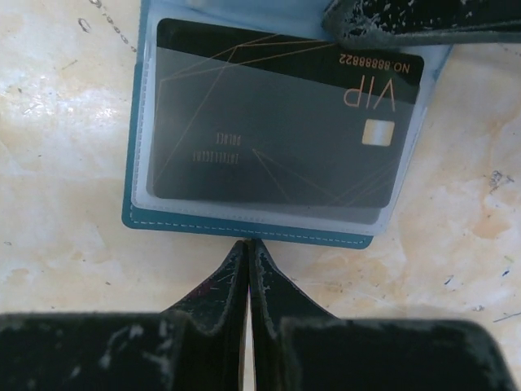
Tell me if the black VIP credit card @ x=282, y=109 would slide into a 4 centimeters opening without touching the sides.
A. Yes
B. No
B. No
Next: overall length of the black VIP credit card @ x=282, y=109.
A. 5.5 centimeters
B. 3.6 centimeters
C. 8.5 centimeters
C. 8.5 centimeters
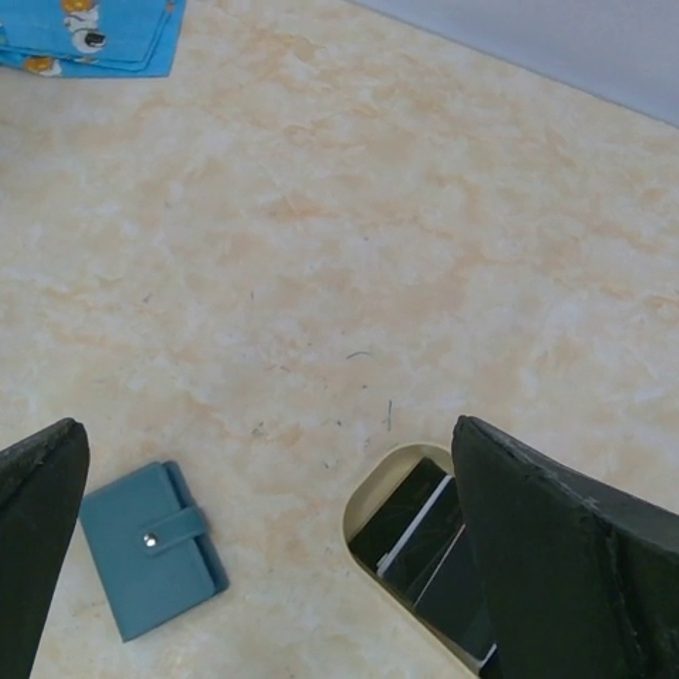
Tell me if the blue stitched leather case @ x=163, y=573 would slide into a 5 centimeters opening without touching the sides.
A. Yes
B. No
B. No
